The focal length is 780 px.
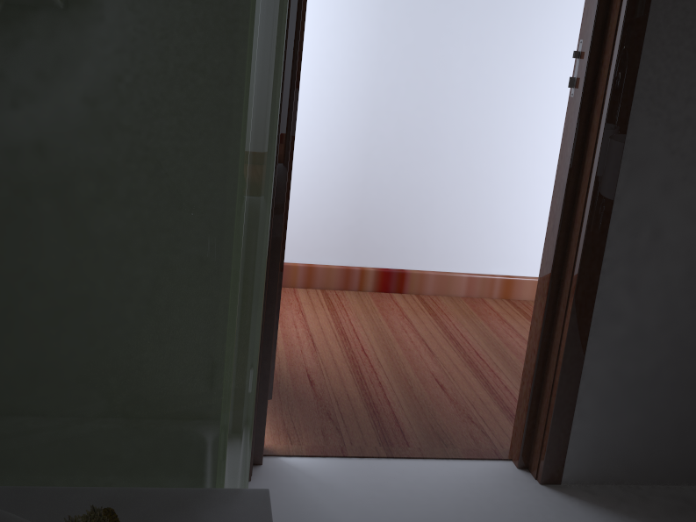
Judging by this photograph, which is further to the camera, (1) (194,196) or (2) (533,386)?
(2) (533,386)

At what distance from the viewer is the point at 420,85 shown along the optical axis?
331 centimetres

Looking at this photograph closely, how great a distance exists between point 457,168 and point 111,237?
8.60 ft

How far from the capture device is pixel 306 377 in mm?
2531

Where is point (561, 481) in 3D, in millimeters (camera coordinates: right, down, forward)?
(556, 574, 2057)

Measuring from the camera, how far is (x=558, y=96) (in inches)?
134

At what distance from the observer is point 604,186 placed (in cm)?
185

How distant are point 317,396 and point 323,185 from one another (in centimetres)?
121

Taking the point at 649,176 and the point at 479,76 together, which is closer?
the point at 649,176

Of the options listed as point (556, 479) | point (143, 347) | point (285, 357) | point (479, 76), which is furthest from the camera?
point (479, 76)

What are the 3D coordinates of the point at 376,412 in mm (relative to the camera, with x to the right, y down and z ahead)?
(86, 453, 2340)

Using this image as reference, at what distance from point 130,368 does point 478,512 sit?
116cm

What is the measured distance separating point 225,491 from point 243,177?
424 millimetres

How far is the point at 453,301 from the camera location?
11.5 feet

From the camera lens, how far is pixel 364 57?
127 inches

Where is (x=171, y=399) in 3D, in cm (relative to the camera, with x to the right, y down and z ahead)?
(-23, 18, 103)

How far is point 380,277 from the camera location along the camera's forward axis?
349 cm

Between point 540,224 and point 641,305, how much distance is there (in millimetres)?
1645

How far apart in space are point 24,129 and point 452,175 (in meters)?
2.68

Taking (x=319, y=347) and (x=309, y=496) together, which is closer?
(x=309, y=496)

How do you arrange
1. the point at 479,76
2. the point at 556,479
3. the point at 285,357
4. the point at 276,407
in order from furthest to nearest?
the point at 479,76
the point at 285,357
the point at 276,407
the point at 556,479

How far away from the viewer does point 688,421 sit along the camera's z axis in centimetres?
207

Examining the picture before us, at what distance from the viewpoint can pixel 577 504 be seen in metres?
1.98
